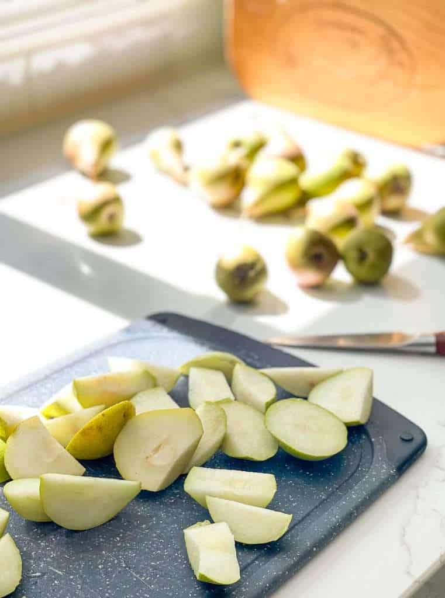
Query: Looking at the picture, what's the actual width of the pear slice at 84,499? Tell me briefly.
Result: 3.3 cm or so.
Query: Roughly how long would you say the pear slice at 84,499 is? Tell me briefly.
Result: 6.2 cm or so.
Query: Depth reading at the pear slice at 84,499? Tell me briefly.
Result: Maybe 86.3 cm.
